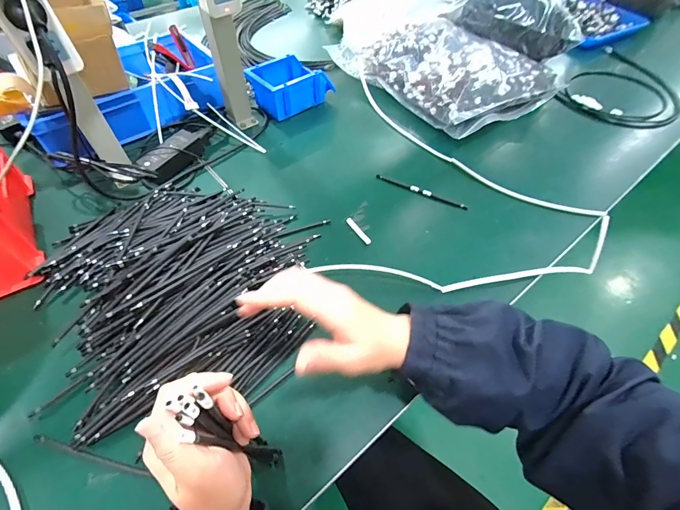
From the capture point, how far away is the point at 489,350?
0.313 metres

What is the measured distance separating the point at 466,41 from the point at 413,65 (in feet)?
0.402

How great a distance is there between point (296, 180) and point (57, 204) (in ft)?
1.261

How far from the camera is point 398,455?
58.0 cm

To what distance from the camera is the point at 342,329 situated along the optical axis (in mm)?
285

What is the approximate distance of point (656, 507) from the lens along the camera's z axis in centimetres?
23.8

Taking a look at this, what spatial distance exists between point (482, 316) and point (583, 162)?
0.663 metres

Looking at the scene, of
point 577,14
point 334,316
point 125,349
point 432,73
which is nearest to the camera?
point 334,316

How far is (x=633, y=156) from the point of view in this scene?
71.9 cm

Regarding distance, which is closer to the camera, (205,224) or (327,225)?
(205,224)

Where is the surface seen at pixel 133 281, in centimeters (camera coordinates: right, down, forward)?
(-22.8, 3.0, 39.4)

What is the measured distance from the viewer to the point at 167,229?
17.33 inches

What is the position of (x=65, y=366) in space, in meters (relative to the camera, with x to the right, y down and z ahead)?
(-0.319, 0.130, 0.412)

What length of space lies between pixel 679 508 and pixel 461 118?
56.2cm

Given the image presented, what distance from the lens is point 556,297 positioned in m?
1.569

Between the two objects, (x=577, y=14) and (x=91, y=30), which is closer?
(x=91, y=30)

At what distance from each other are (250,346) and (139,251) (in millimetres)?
167

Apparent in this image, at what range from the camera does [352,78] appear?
80.4 cm

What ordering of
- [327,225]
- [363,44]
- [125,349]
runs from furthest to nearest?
[363,44], [327,225], [125,349]

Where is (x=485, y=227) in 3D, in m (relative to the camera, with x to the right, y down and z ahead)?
(0.237, -0.044, 0.578)

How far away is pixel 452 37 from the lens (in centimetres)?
73.9

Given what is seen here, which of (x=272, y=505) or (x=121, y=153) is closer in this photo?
(x=272, y=505)

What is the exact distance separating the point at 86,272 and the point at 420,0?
886 millimetres
